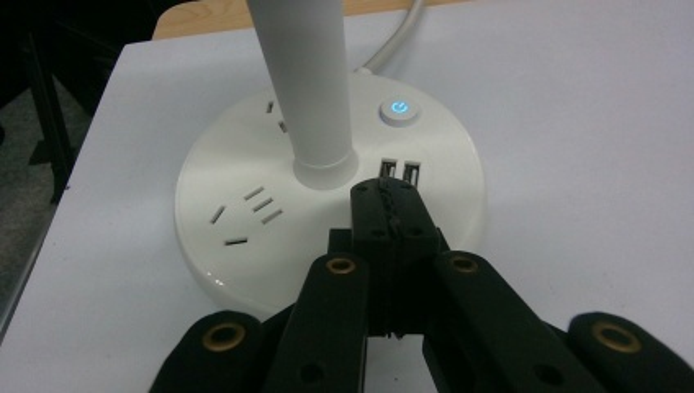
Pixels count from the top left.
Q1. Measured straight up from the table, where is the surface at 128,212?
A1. It's 0.0 cm up.

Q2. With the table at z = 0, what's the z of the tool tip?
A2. The tips are 3.5 cm up.

